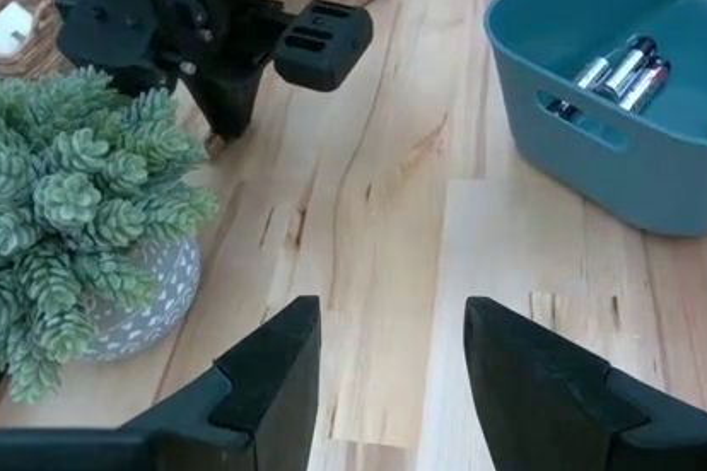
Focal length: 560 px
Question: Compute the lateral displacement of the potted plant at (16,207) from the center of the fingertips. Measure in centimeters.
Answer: 12.6 cm left

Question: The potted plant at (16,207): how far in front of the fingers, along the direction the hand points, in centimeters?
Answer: about 8.6 cm

